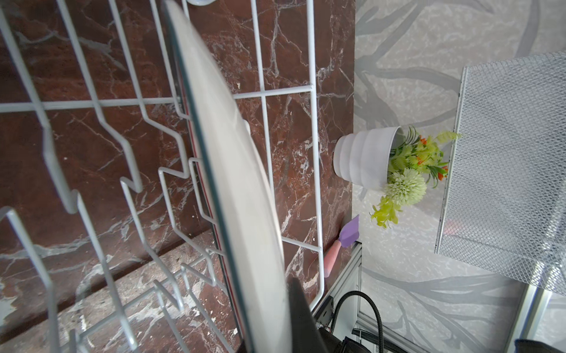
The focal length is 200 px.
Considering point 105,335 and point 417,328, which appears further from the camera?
point 417,328

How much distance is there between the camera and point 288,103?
308 millimetres

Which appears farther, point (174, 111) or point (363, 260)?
point (363, 260)

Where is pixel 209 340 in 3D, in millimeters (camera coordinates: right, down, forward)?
(-93, 197, 254)

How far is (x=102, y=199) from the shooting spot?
0.516 ft

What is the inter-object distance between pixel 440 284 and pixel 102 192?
0.747 m

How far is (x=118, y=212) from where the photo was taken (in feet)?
0.543

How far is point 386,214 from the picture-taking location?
1.315ft

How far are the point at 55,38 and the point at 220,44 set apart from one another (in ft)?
0.417

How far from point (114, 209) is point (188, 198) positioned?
0.061 metres

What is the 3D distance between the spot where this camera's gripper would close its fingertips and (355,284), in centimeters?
68.9

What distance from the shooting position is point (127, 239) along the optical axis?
173 millimetres

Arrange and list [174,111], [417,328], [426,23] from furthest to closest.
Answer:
[417,328] → [426,23] → [174,111]

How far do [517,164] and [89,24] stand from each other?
642mm

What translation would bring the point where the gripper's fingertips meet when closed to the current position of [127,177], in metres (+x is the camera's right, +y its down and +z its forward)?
(-0.129, -0.050, 0.073)

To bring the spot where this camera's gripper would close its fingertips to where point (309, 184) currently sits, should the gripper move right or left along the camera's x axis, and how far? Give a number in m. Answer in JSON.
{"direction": "right", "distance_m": 0.053}

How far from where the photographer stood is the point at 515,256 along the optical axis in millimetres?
406

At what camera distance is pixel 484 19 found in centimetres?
36.9

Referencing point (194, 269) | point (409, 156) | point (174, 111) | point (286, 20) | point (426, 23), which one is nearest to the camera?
point (174, 111)

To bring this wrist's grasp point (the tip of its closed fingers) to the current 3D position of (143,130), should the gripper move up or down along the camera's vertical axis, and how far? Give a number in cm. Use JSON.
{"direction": "up", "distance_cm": 8.7}

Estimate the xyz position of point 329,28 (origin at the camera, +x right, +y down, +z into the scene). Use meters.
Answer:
(0.087, -0.253, 0.365)

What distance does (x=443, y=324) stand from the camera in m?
0.569

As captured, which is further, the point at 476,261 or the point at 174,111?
the point at 476,261

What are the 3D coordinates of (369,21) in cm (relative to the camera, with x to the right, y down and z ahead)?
(21.2, -35.3, 48.4)

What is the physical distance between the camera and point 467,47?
0.392 meters

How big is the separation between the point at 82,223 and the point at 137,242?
0.043m

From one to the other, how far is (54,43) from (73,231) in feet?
0.398
